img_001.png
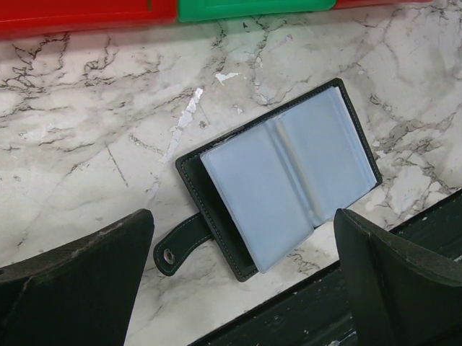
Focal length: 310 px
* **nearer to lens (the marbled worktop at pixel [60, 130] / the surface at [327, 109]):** the marbled worktop at pixel [60, 130]
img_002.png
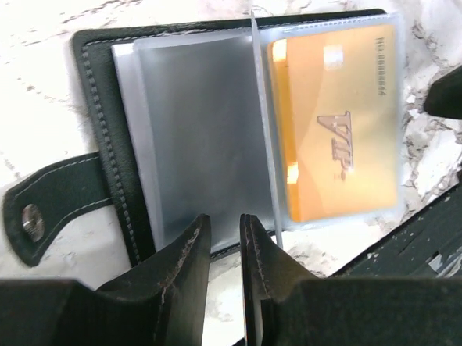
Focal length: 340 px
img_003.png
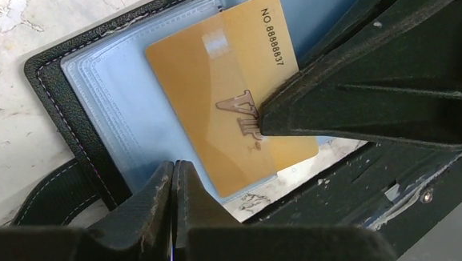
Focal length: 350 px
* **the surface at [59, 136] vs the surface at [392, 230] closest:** the surface at [59, 136]
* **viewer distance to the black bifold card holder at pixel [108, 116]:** 127 millimetres
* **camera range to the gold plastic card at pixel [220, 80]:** 144 millimetres
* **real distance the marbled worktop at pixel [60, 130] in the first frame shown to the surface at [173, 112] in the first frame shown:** 70 millimetres
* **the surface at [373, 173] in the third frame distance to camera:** 258 millimetres
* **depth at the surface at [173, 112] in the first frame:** 223 millimetres
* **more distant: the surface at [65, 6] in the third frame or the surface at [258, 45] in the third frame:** the surface at [258, 45] in the third frame
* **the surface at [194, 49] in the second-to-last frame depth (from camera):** 136 millimetres
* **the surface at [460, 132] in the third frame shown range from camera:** 143 millimetres
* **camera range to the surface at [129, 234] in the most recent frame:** 72 millimetres
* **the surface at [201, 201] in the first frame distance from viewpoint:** 221 millimetres
